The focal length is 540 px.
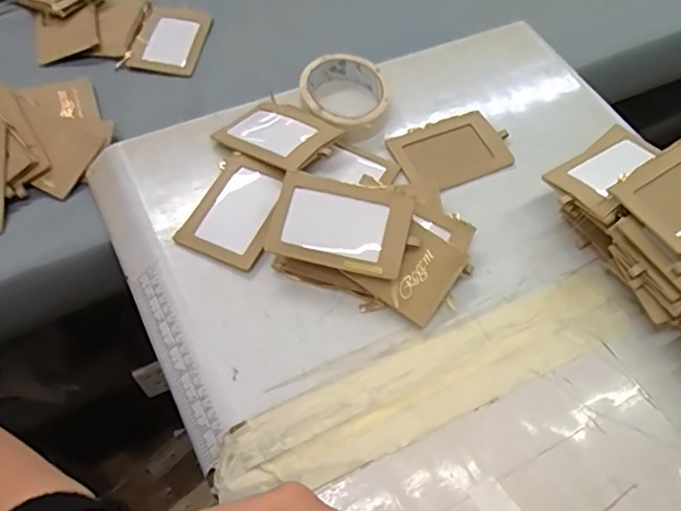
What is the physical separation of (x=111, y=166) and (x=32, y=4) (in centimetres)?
31.0

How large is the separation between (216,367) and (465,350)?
19.7 cm

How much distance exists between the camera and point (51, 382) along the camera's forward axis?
732mm

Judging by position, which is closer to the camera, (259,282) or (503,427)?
(503,427)

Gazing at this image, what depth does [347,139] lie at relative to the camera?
1.739ft

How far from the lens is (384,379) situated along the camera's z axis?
0.41 m

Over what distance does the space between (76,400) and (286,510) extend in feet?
2.32

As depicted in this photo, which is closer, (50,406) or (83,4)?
(83,4)

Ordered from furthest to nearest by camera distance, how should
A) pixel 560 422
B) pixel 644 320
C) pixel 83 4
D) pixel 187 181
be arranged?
pixel 83 4 → pixel 187 181 → pixel 644 320 → pixel 560 422

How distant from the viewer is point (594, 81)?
28.78 inches

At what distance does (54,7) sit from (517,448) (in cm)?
69.5

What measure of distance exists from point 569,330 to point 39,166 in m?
0.51

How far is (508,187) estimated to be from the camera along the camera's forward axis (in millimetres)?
521

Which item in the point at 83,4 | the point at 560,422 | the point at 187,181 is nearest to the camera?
the point at 560,422

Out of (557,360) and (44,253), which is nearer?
(557,360)

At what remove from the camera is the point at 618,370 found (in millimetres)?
422

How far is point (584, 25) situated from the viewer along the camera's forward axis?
2.508 ft

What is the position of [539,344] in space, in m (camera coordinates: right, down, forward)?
(0.165, 0.074, 0.432)

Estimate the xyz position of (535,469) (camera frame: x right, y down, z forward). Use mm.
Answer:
(143, 157, 377)

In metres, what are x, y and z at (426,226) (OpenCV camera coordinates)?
(0.073, -0.023, 0.455)

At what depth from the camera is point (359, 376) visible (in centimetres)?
41.6

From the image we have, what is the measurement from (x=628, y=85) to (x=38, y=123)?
0.74 m

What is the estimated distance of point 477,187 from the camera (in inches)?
20.49
